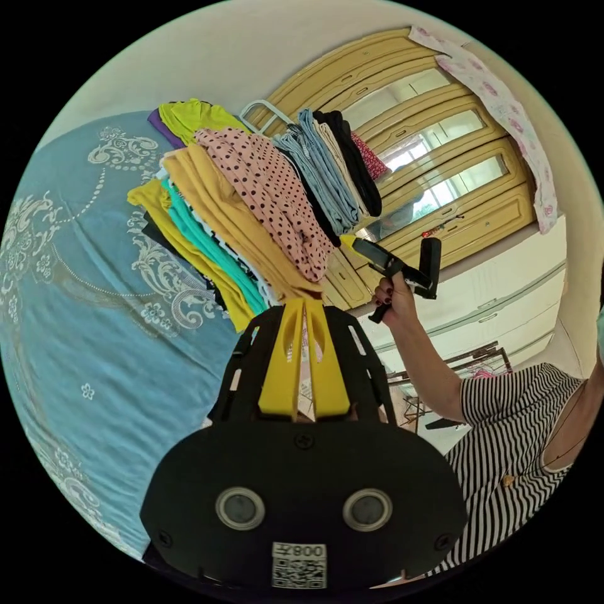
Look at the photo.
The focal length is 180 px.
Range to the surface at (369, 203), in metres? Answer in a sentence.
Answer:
It's roughly 0.427 m from the lens.
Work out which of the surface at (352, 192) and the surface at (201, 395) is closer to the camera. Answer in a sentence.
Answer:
Pretty sure it's the surface at (201, 395).
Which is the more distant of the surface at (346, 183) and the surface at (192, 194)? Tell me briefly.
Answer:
Farther: the surface at (346, 183)
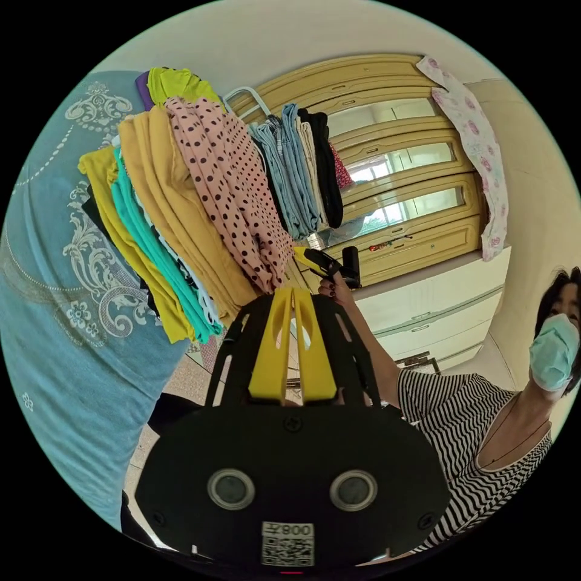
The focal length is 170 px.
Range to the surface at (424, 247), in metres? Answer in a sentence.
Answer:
It's roughly 0.930 m from the lens.
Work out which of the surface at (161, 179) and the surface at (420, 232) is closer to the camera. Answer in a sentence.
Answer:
Pretty sure it's the surface at (161, 179).
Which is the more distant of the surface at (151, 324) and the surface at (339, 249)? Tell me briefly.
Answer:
Farther: the surface at (339, 249)
